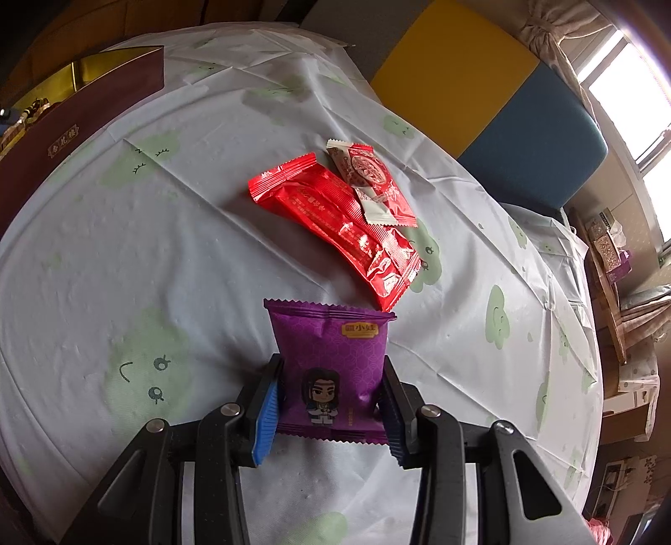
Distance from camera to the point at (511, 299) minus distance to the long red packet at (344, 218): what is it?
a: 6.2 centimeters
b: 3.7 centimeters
a: 6.2 centimeters
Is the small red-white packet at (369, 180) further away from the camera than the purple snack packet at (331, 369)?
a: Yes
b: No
a: Yes
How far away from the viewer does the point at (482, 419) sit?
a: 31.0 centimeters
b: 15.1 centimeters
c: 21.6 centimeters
b: 15.1 centimeters
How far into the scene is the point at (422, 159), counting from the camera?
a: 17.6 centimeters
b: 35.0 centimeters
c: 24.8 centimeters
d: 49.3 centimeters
c: 24.8 centimeters
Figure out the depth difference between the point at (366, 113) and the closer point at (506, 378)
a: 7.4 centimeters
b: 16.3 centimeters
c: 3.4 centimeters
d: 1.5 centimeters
a: 7.4 centimeters
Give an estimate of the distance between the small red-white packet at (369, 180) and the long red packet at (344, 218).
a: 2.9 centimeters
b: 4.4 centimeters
b: 4.4 centimeters
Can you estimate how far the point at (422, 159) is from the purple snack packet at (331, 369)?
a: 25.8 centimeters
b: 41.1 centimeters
a: 25.8 centimeters
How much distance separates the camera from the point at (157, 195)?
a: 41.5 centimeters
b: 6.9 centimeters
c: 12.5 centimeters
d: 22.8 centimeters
c: 12.5 centimeters
